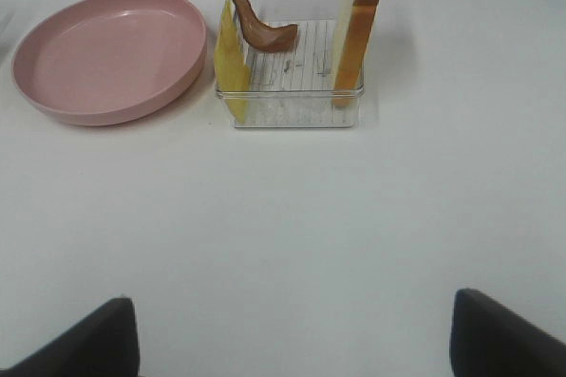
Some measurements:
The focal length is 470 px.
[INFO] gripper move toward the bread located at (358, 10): right 6.0 cm / up 7.9 cm / forward 30.2 cm
